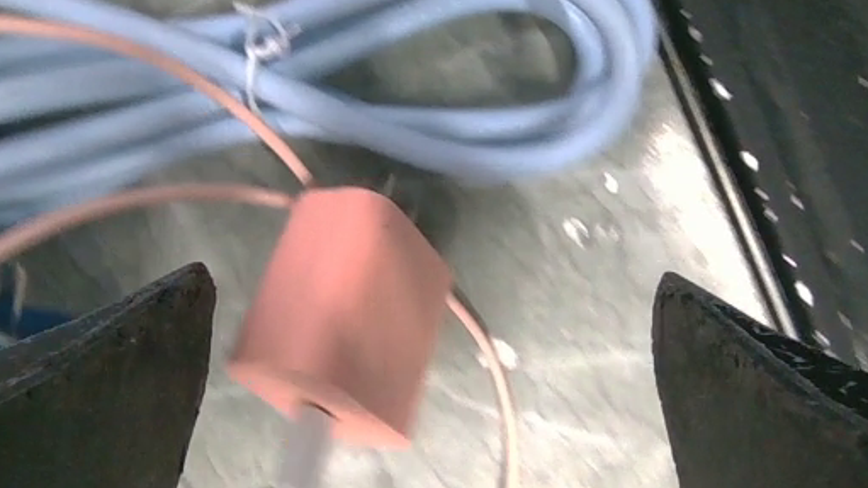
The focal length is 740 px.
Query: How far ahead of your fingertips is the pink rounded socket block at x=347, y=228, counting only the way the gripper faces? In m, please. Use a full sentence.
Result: In the pointing direction, the distance still to close between the jaws and the pink rounded socket block at x=347, y=228 is 0.011 metres.
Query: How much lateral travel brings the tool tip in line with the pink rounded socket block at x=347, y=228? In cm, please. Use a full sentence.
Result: The arm's lateral step to align the jaws with the pink rounded socket block at x=347, y=228 is 1.8 centimetres left.
